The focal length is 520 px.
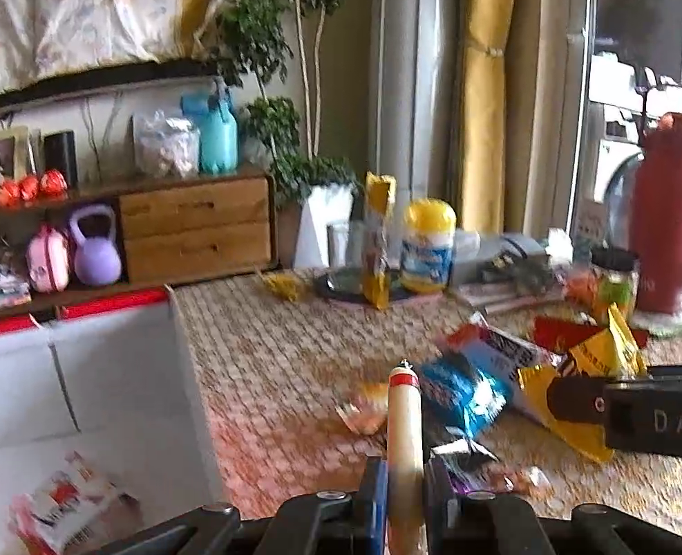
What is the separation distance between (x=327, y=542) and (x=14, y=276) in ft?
5.852

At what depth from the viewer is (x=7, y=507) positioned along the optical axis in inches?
11.10

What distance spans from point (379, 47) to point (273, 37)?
1.173ft

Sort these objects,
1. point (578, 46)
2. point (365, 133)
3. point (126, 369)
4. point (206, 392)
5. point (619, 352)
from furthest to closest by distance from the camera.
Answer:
point (365, 133) → point (578, 46) → point (206, 392) → point (126, 369) → point (619, 352)

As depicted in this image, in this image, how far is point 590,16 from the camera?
136.0cm

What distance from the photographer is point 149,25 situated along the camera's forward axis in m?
1.547

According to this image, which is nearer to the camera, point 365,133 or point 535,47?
point 535,47

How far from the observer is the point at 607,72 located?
5.155ft

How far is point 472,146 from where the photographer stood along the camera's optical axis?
1635mm

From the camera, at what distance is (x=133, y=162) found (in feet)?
5.860

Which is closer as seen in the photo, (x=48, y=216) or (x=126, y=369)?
(x=126, y=369)

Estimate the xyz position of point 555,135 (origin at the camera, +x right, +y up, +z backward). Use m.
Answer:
(0.686, 0.485, -1.557)

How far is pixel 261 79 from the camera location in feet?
5.631

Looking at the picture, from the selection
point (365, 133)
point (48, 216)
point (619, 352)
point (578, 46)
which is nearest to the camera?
point (619, 352)

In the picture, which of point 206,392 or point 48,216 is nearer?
point 206,392

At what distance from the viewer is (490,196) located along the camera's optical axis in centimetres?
170.2

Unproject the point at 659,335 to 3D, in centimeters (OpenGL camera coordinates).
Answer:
(36.1, -5.7, -50.8)

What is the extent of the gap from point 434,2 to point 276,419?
1.592 m

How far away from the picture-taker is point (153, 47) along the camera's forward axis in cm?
158.1

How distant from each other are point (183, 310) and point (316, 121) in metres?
1.343

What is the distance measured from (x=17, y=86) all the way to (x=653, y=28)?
253.6 cm

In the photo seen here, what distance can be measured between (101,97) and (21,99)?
306 mm

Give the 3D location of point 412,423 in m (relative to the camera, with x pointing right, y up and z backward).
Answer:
(0.020, -0.042, -0.143)
